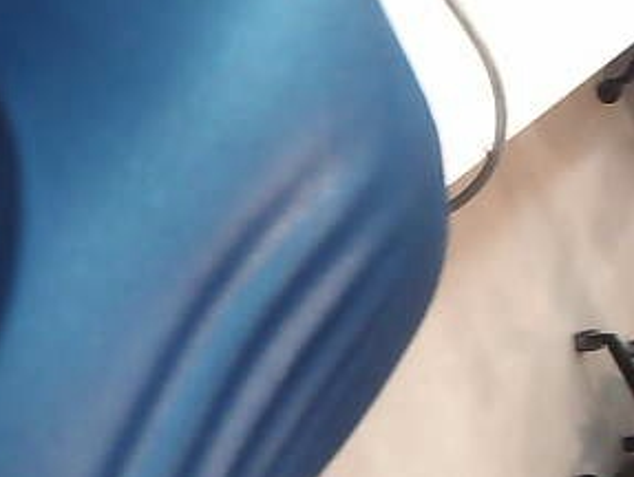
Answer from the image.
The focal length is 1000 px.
| depth order the point at x=571, y=336 vs the point at x=407, y=378 - farther | The point at x=571, y=336 |
| the point at x=606, y=25 vs the point at x=626, y=140 closest | The point at x=606, y=25 |
| the point at x=460, y=131 depth estimate | 0.57 meters |
